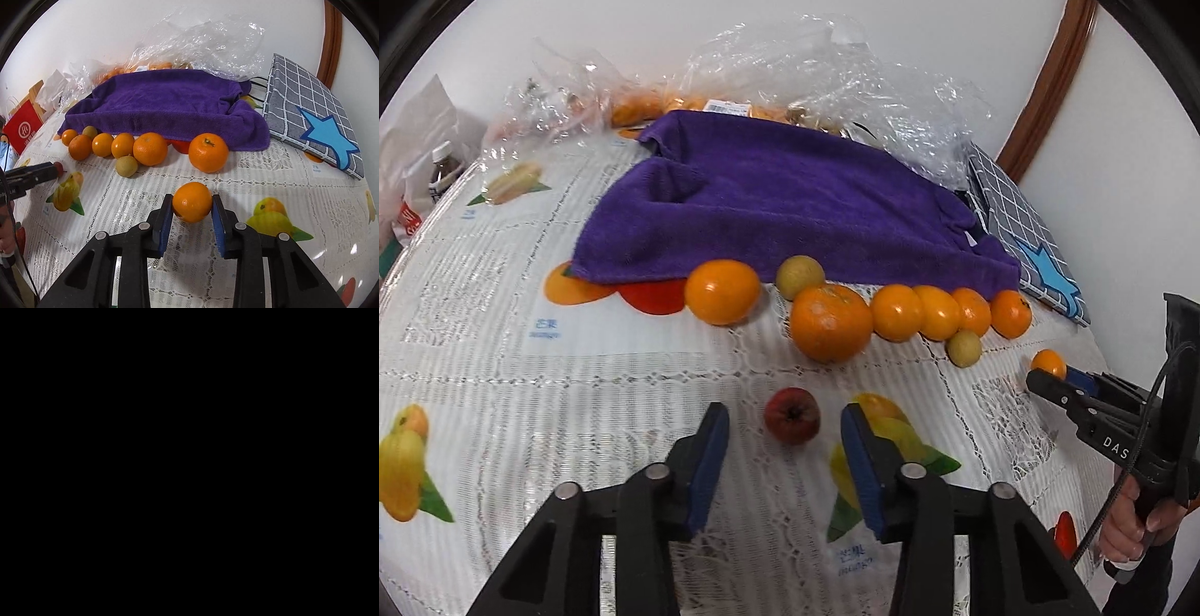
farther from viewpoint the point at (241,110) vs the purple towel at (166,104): purple towel at (166,104)
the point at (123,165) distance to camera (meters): 0.15
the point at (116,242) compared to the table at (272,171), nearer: point at (116,242)
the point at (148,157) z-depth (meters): 0.15
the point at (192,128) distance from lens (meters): 0.18
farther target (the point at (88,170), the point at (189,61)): point at (189,61)
